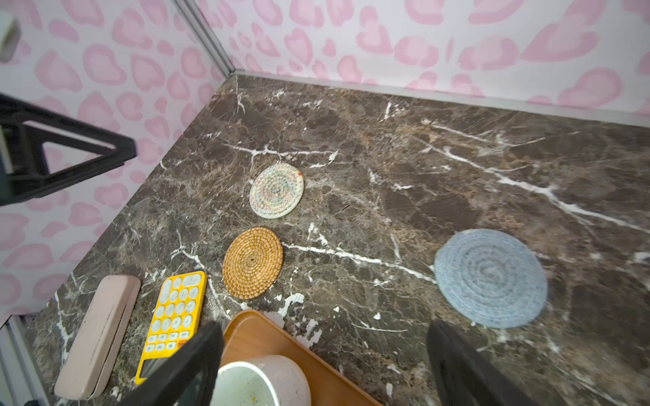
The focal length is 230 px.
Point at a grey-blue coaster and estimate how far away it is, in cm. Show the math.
Position in the image: (490, 277)
Edges: (459, 312), (525, 245)
Size in pixels = sqrt((525 - 459)**2 + (312 - 245)**2) = 94 px
Actual size ~ 10.7 cm
Distance from the camera = focal length * actual size / size in pixels = 230 * 10.7 / 94 = 26.2 cm
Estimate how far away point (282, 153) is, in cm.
45.5
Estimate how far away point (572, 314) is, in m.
0.233
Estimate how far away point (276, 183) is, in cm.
41.5
